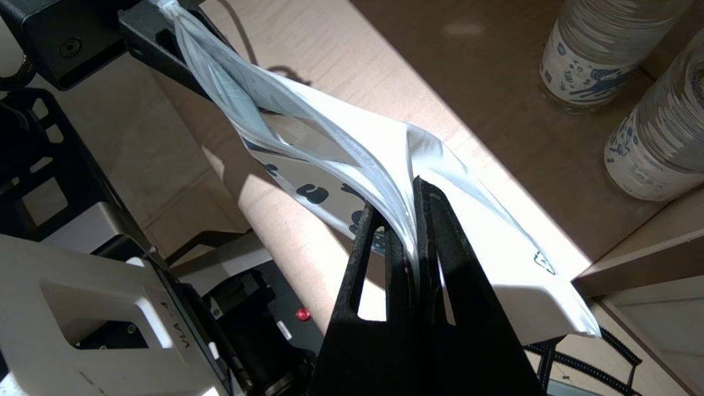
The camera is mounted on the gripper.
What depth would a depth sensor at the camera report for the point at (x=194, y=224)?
about 1.212 metres

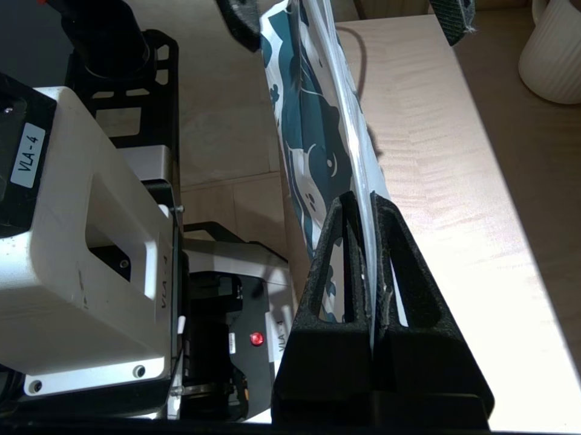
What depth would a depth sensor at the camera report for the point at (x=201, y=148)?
about 1.317 metres

